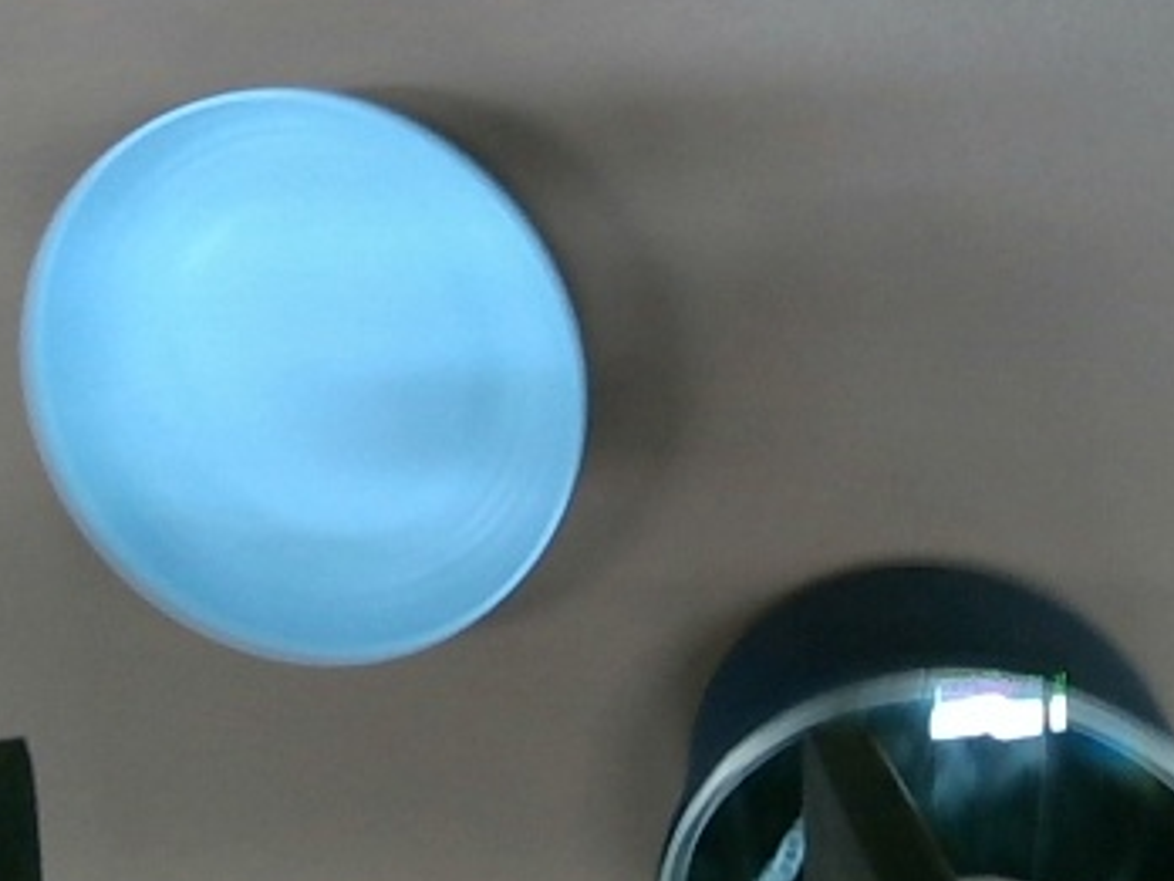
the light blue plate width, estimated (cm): 19.7
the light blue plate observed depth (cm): 46.1
